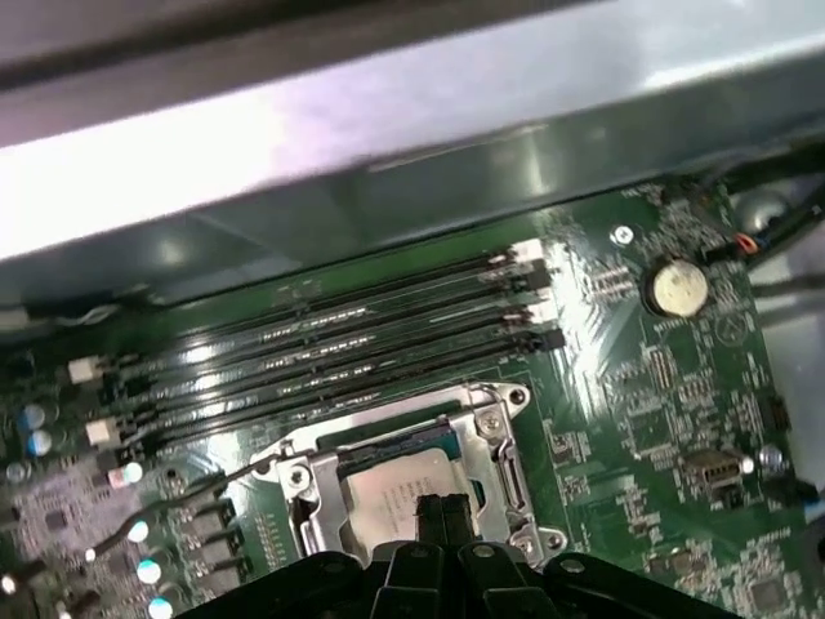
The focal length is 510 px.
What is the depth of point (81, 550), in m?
0.18
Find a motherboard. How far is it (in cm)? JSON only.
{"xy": [646, 387], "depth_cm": 18.9}
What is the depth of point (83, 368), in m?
0.16
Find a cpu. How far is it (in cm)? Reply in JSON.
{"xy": [384, 494], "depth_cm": 17.6}
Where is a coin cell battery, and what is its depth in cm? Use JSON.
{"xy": [677, 285], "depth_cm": 18.2}
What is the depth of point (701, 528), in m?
0.19
